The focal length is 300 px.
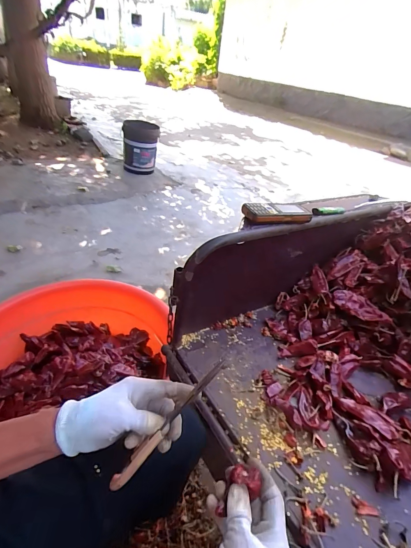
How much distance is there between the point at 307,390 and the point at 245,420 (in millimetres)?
125

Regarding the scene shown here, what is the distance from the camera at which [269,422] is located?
0.480m

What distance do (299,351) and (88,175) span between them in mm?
2194

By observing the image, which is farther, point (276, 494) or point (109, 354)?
point (109, 354)

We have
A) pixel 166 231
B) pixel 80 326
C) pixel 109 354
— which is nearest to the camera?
pixel 109 354

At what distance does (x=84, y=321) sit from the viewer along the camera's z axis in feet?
3.473

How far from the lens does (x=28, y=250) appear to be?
58.70 inches

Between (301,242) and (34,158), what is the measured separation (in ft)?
8.184

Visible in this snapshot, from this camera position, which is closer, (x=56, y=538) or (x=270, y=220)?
(x=56, y=538)

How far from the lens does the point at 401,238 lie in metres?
0.686

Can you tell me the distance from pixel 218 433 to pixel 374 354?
0.368 metres

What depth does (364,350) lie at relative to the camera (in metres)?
0.628

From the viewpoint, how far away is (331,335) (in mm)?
625

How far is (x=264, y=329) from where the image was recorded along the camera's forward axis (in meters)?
0.657

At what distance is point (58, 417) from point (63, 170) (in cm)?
230.2

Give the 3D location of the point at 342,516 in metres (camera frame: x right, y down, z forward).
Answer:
(0.176, 0.312, 0.390)

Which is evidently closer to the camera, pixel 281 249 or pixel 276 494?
pixel 276 494

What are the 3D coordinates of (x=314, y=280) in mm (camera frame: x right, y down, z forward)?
(259, 16, 724)

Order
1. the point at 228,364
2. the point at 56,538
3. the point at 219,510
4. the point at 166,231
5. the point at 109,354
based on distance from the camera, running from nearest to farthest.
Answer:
the point at 219,510, the point at 56,538, the point at 228,364, the point at 109,354, the point at 166,231

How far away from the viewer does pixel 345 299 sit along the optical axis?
66.6 cm

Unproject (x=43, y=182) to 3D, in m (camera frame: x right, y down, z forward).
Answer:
(-1.066, -0.604, 1.996)

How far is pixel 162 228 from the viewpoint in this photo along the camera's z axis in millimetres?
1872

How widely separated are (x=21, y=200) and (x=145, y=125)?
45.56 inches
